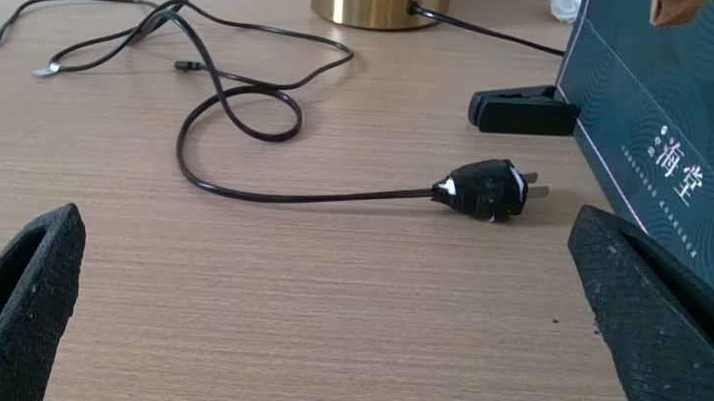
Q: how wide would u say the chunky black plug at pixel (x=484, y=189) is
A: Roughly 2.8 centimetres
